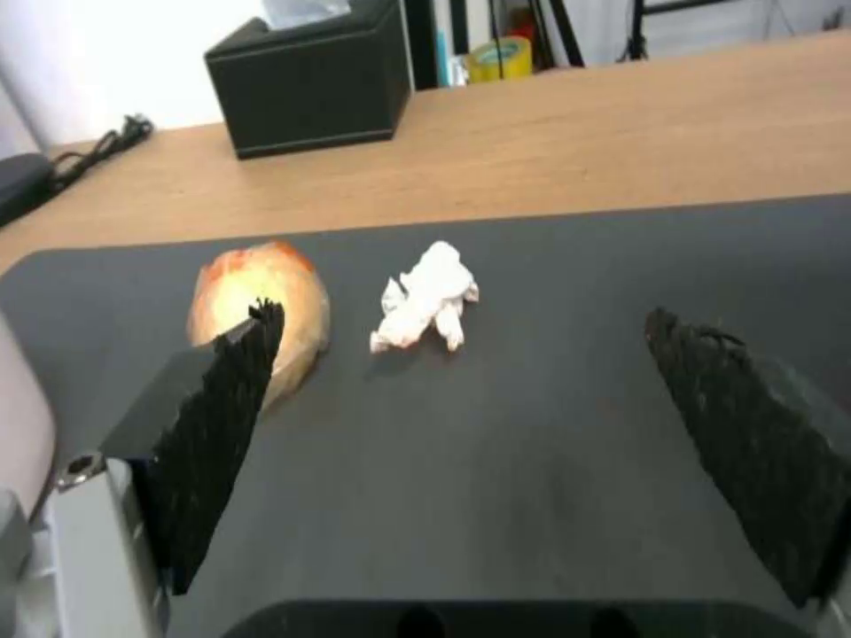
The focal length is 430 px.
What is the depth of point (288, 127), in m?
0.494
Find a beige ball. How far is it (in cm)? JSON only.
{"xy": [297, 305], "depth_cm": 25.6}
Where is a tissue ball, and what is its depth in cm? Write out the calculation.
Position in the image: (425, 297)
Edge pixels: (417, 342), (446, 242)
Apparent size = √((446 − 417)² + (342 − 242)²) = 104 px
Actual size ≈ 6.1 cm
Distance = focal length × actual size ÷ apparent size = 430 × 6.1 ÷ 104 = 25.2 cm
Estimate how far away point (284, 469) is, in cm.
23.5
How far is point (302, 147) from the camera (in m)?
0.503
